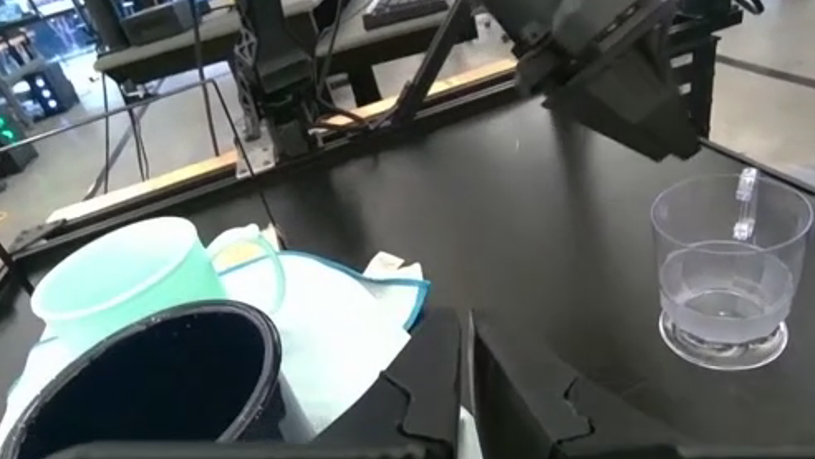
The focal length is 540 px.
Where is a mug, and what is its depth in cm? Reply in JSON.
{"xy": [176, 383], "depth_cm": 23.9}
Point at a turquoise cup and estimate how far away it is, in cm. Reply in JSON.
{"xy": [139, 272], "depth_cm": 27.4}
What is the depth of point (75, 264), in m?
0.291
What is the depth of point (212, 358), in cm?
23.6
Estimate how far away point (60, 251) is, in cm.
63.9
